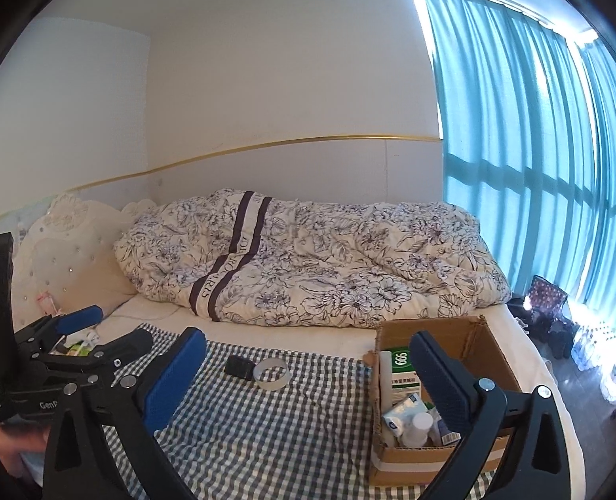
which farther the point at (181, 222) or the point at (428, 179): The point at (428, 179).
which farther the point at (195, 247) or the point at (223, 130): The point at (223, 130).
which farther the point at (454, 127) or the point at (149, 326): The point at (454, 127).
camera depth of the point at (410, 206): 37.7 in.
